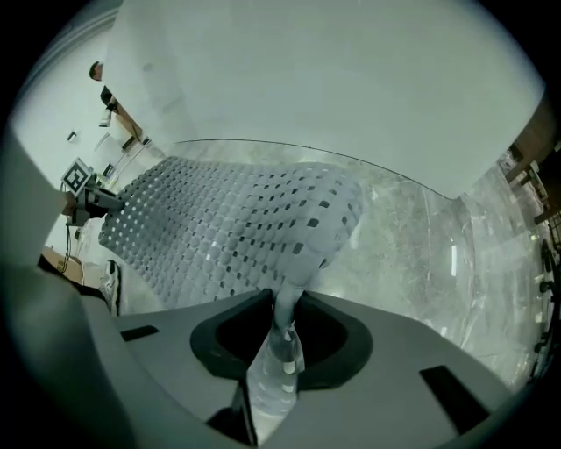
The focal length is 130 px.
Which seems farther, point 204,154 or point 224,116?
point 204,154

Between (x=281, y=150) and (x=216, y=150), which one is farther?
(x=216, y=150)

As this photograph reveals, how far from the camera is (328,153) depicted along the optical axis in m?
0.26

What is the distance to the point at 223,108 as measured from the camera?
263 mm

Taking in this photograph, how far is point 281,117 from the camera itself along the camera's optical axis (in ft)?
0.79

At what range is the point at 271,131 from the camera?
0.931ft

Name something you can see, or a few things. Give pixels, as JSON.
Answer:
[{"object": "mat", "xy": [237, 220]}]

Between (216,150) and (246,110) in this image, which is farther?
(216,150)

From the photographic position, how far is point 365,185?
218 millimetres

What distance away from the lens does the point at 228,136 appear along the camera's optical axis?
34.8 centimetres

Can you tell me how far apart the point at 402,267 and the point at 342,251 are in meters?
0.10

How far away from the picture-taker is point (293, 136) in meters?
0.27

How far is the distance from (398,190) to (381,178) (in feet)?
0.13

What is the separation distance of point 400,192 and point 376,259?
0.15 m

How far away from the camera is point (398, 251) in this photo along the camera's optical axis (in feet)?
0.55

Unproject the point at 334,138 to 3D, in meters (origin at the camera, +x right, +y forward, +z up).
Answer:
(0.106, 0.233, 0.179)

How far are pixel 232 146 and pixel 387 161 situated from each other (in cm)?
39.6

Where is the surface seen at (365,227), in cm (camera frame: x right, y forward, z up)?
(13.2, 19.0, -0.5)
